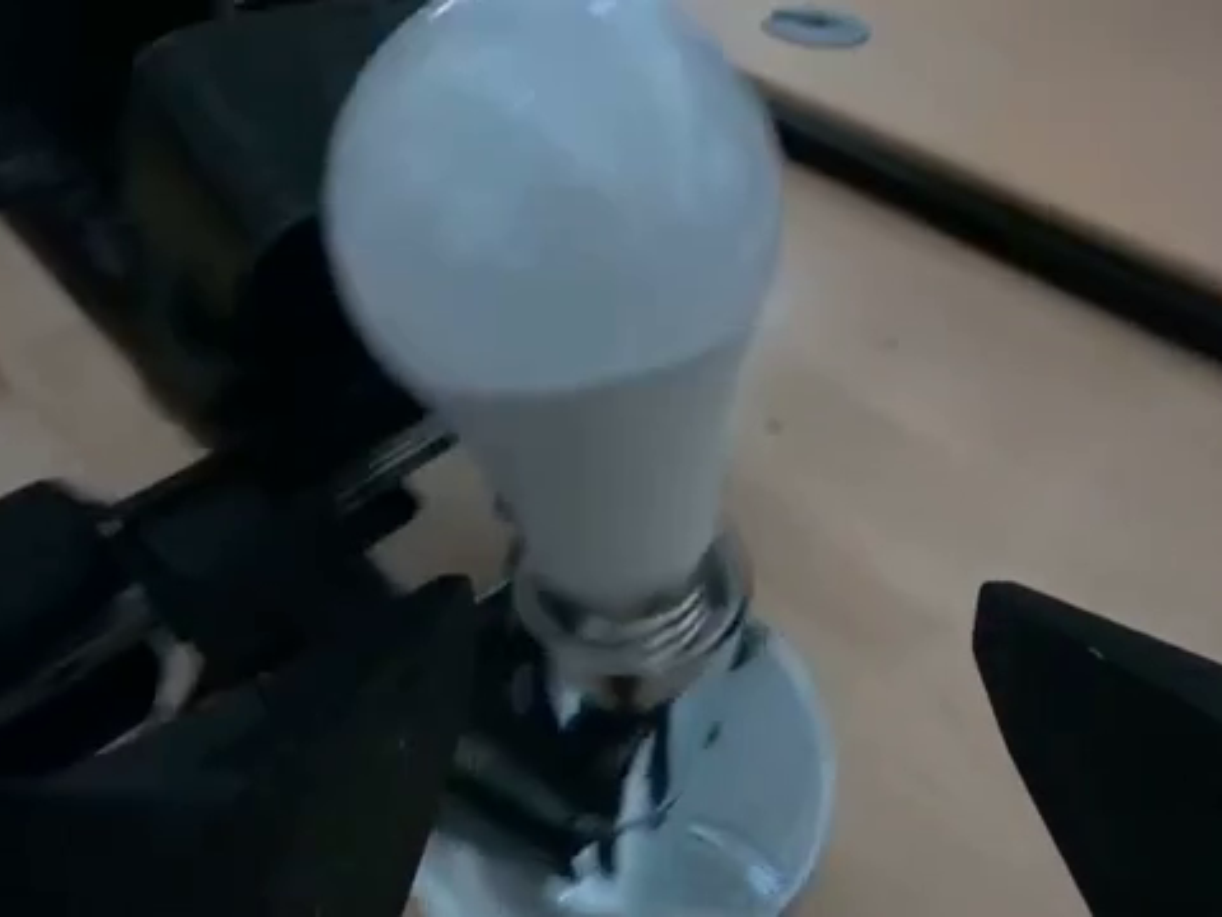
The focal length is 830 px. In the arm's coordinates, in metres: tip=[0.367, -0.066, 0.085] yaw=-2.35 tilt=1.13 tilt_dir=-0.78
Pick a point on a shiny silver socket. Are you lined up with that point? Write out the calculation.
Shiny silver socket: pixel (637, 627)
Going straight down, the gripper lands at: (692, 855)
Offset right in the image ≈ -0.013 m
Offset up in the image ≈ 0.017 m
Image right, in the arm's axes = (cos(yaw), sin(yaw)) = (cos(-2.35), sin(-2.35)) = (-0.703, -0.711)
Image up, in the arm's axes = (-sin(yaw), cos(yaw)) = (0.711, -0.703)
Move = offset right * image right + offset up * image up = -0.013 * (-0.703, -0.711) + 0.017 * (0.711, -0.703) = (0.021, -0.003) m
Target = tip + move = (0.367, -0.066) + (0.021, -0.003) = (0.388, -0.069) m
Distance to move = sqrt(0.021^2 + (-0.003)^2) = 0.021 m
Lined up (within 0.02 m)? 0.021 >= 0.02, so no
